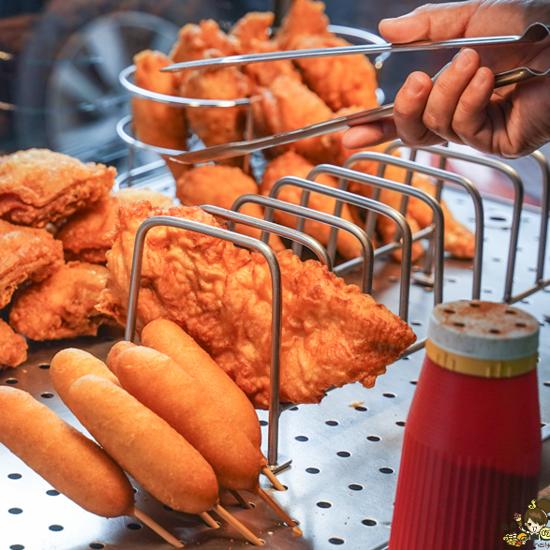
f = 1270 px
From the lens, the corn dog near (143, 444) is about 681 mm away.
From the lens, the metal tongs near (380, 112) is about 819 mm away.
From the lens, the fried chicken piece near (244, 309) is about 785 mm away.
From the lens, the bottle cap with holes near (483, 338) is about 584 mm away.
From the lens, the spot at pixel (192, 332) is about 801 mm away.
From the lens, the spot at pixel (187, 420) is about 706 mm away.
